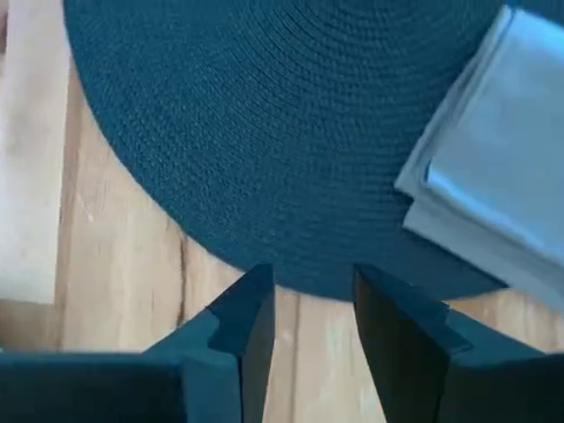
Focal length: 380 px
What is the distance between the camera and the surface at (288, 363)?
It's roughly 21.4 centimeters from the lens.
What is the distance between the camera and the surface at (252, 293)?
It's roughly 8.1 centimeters from the lens.
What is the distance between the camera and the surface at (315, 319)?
It's roughly 21.2 centimeters from the lens.
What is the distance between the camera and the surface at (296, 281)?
It's roughly 21.3 centimeters from the lens.
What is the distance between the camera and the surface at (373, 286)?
It's roughly 8.7 centimeters from the lens.
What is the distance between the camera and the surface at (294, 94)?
It's roughly 21.6 centimeters from the lens.
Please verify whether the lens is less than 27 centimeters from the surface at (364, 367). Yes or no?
Yes
